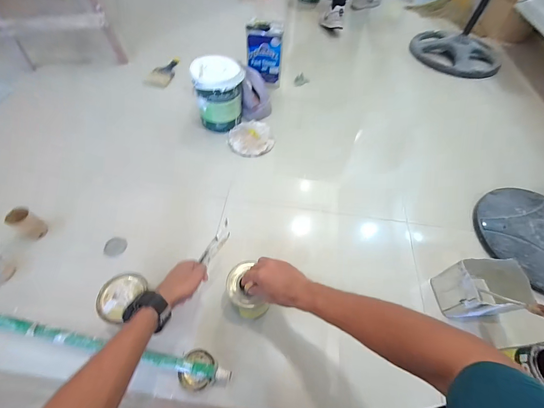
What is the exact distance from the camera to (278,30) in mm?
1070

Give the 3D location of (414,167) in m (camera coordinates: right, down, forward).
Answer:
(1.015, -0.259, 1.866)

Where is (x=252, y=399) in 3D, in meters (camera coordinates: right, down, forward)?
(-0.045, 0.441, 0.592)

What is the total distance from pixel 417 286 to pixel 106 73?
1705mm

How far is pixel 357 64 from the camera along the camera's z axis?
222.2 cm

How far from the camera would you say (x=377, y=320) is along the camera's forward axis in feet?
1.082

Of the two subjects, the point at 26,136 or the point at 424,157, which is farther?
the point at 424,157

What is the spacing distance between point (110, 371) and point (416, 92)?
91.35 inches

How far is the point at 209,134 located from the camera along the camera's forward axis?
1.018m

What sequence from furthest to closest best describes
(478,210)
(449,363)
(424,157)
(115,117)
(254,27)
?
(424,157) > (115,117) > (254,27) > (478,210) > (449,363)

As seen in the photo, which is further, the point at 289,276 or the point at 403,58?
the point at 403,58

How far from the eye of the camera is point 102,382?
28.0 centimetres

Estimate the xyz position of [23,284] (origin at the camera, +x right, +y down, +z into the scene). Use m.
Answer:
(-0.687, 0.224, 0.727)

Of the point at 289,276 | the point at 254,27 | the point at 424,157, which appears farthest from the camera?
the point at 424,157

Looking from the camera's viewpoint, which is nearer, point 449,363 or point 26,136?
point 449,363

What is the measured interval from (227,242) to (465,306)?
62.1cm

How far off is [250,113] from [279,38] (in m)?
0.333

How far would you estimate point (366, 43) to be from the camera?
82.66 inches

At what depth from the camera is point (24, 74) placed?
115.8 cm

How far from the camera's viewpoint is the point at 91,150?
147.6 cm

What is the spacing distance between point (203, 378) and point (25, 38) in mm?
1451

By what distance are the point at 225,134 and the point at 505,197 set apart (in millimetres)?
1025

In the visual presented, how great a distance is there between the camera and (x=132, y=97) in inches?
59.74
